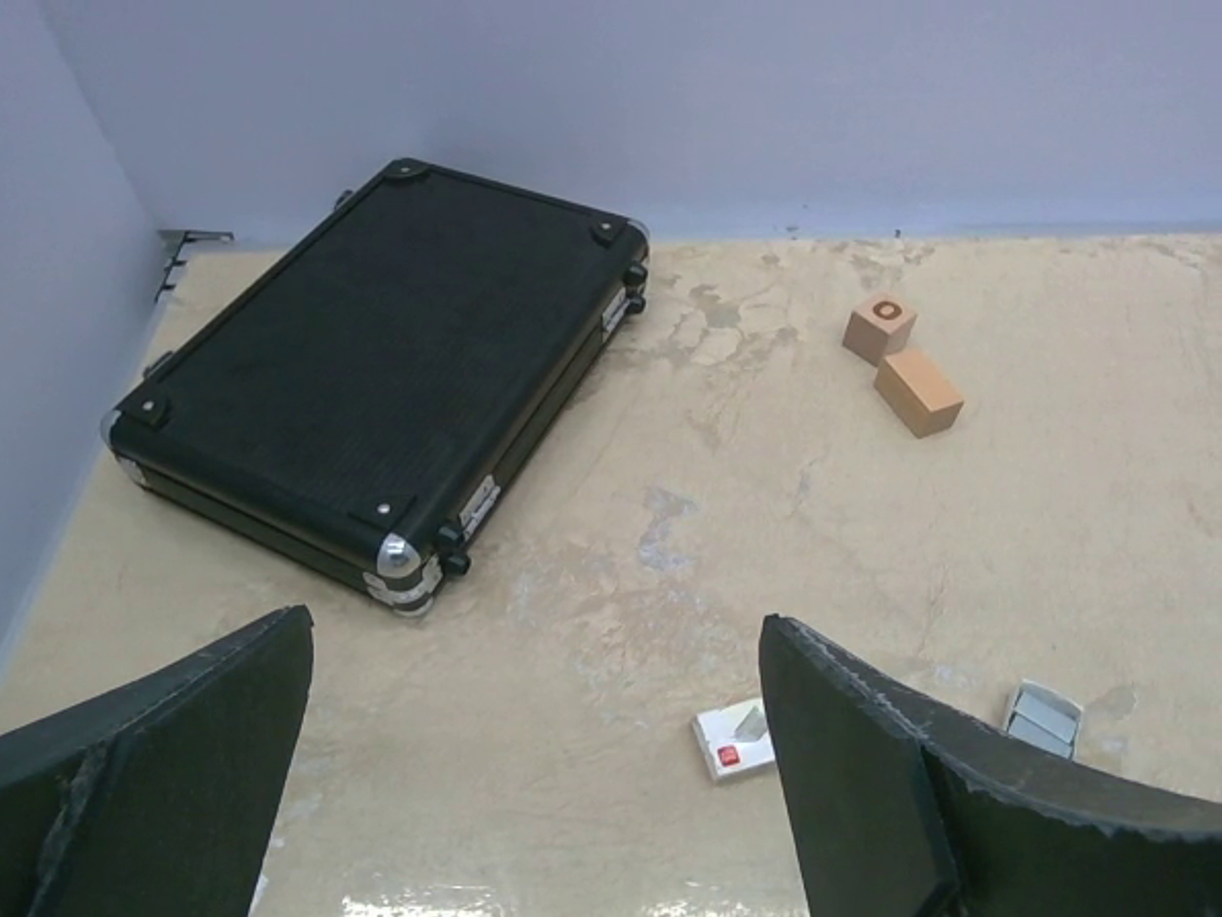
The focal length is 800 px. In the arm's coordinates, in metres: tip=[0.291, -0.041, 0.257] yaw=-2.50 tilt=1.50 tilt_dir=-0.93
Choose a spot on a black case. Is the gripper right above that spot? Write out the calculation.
Black case: pixel (349, 419)
Where the gripper would land: (576, 906)
Gap right in the picture: about -0.118 m
Gap up in the picture: about 0.223 m
Picture right, in the arm's axes = (cos(yaw), sin(yaw)) = (cos(-2.50), sin(-2.50)) = (-0.801, -0.598)
Picture up, in the arm's axes = (-sin(yaw), cos(yaw)) = (0.598, -0.801)
Move = gap right * picture right + gap up * picture up = -0.118 * (-0.801, -0.598) + 0.223 * (0.598, -0.801) = (0.228, -0.108) m
Goal = tip + move = (0.291, -0.041) + (0.228, -0.108) = (0.519, -0.149) m
Length of the move = sqrt(0.228^2 + (-0.108)^2) = 0.252 m
Lined up (within 0.02 m)? 0.252 >= 0.02, so no
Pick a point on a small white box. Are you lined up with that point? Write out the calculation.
Small white box: pixel (732, 733)
Where the gripper would land: (576, 906)
Gap right in the picture: about 0.072 m
Gap up in the picture: about 0.068 m
Picture right, in the arm's axes = (cos(yaw), sin(yaw)) = (cos(-2.50), sin(-2.50)) = (-0.801, -0.598)
Picture up, in the arm's axes = (-sin(yaw), cos(yaw)) = (0.598, -0.801)
Move = gap right * picture right + gap up * picture up = 0.072 * (-0.801, -0.598) + 0.068 * (0.598, -0.801) = (-0.017, -0.098) m
Goal = tip + move = (0.291, -0.041) + (-0.017, -0.098) = (0.274, -0.139) m
Length of the move = sqrt((-0.017)^2 + (-0.098)^2) = 0.099 m
Lined up (within 0.02 m)? 0.099 >= 0.02, so no
